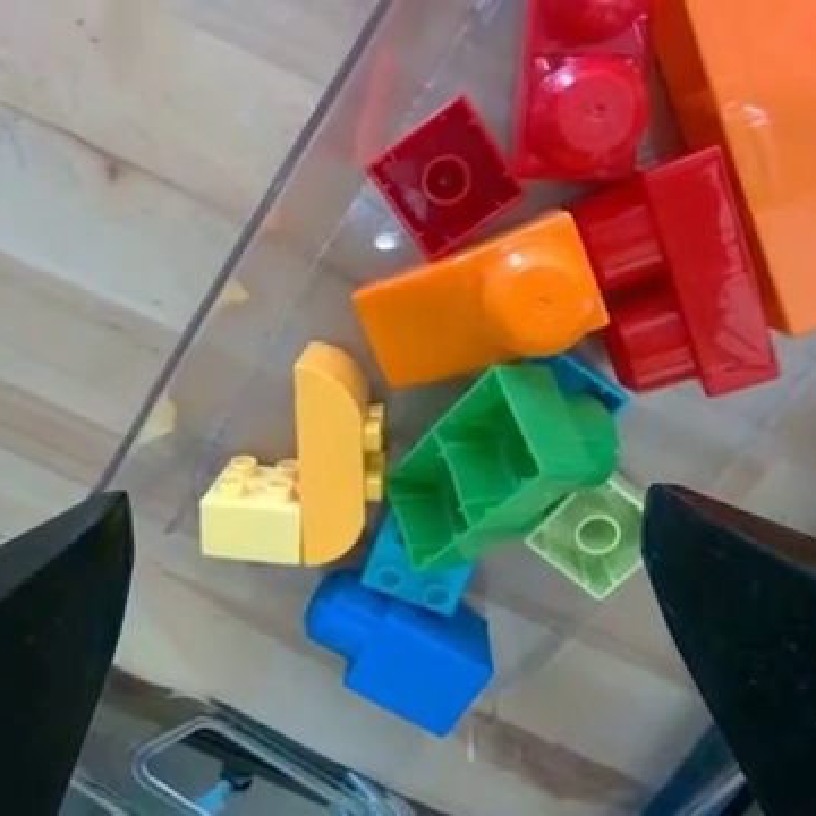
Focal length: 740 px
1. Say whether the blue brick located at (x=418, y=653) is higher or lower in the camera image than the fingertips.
lower
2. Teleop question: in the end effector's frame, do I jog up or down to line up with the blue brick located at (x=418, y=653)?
down
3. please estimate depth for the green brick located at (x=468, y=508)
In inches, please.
7.6
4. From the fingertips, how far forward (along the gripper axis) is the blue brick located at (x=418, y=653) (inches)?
3.8
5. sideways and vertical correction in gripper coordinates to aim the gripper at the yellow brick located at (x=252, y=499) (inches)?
left by 1.5, down by 2.1
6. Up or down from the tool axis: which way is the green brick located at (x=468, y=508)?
down
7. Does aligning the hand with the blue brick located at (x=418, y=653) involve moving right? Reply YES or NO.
YES
